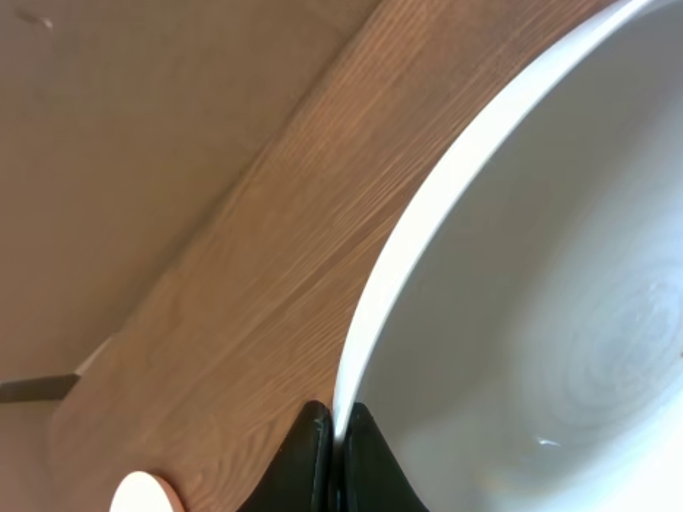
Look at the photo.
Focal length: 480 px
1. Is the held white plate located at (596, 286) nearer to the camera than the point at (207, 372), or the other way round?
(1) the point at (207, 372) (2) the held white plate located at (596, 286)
2
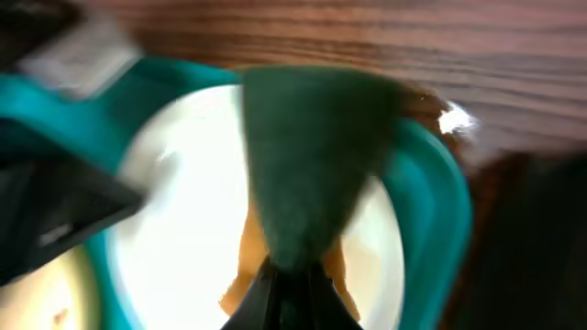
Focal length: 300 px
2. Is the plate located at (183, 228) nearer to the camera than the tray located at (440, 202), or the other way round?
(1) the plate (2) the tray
2
